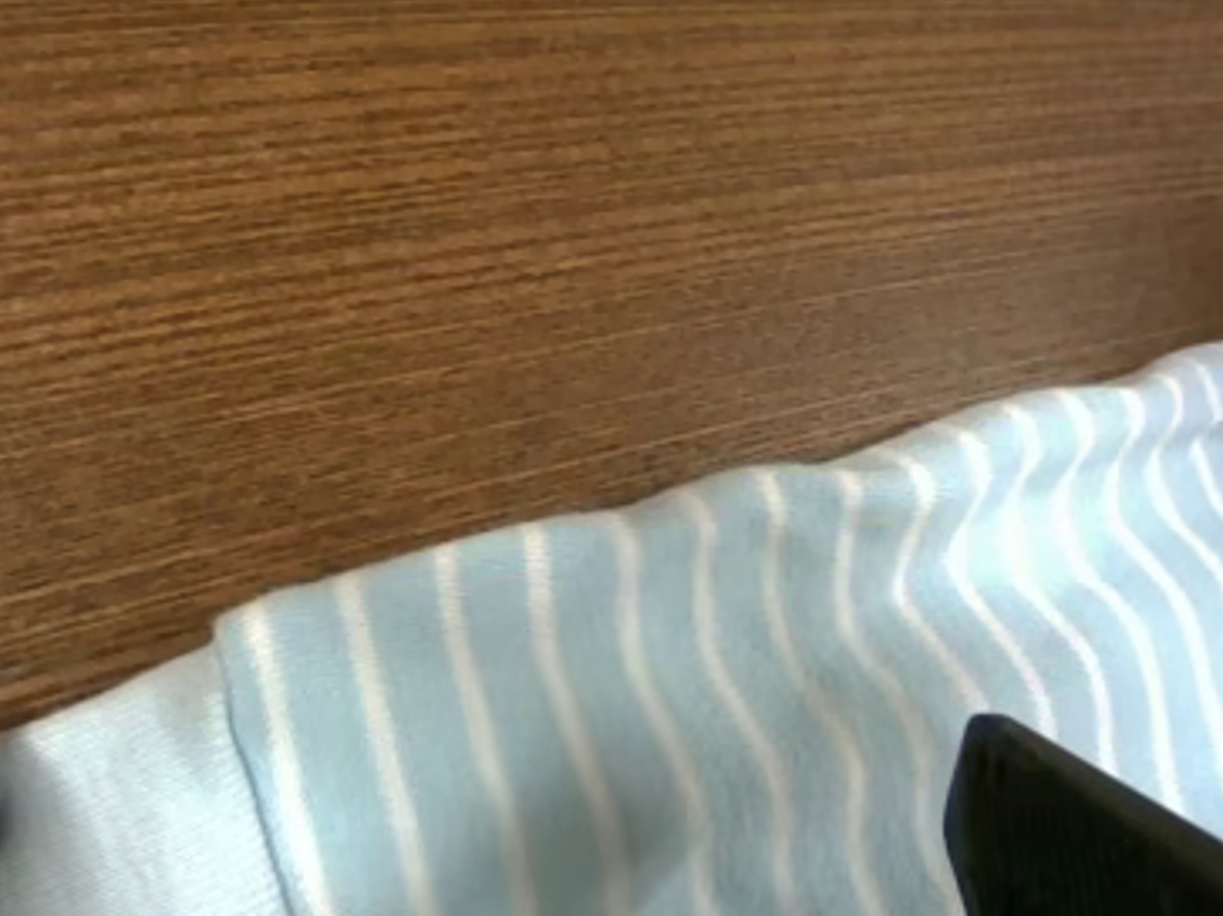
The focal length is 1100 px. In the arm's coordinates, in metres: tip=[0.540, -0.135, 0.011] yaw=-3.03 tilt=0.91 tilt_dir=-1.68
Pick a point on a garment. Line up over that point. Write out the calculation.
Garment: pixel (574, 735)
Going straight down, the gripper lands at: (406, 786)
Error right in the image ~ 0.019 m
Error up in the image ~ 0.006 m
Image right, in the arm's axes = (cos(yaw), sin(yaw)) = (cos(-3.03), sin(-3.03)) = (-0.994, -0.111)
Image up, in the arm's axes = (-sin(yaw), cos(yaw)) = (0.111, -0.994)
Move = error right * image right + error up * image up = 0.019 * (-0.994, -0.111) + 0.006 * (0.111, -0.994) = (-0.018, -0.008) m
Goal = tip + move = (0.540, -0.135) + (-0.018, -0.008) = (0.522, -0.143) m
Length of the move = sqrt((-0.018)**2 + (-0.008)**2) = 0.01970 m
Lined up already (within 0.02 m)? 0.01970 < 0.02, so yes
